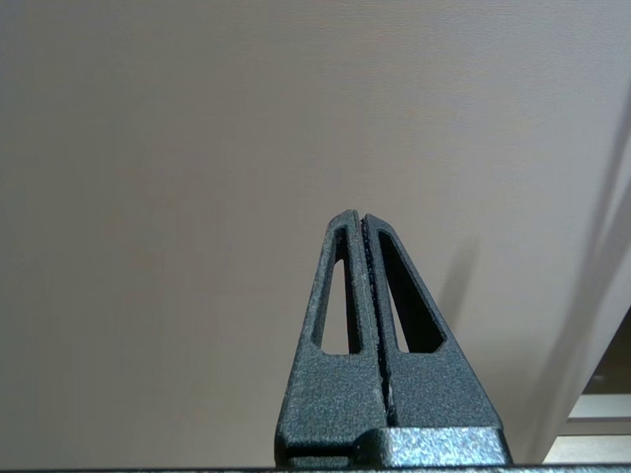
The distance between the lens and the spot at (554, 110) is 15 in.
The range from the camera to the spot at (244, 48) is 14 in.
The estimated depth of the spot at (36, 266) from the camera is 18 in.
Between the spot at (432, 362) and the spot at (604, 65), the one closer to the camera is the spot at (432, 362).
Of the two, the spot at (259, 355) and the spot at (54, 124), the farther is the spot at (259, 355).
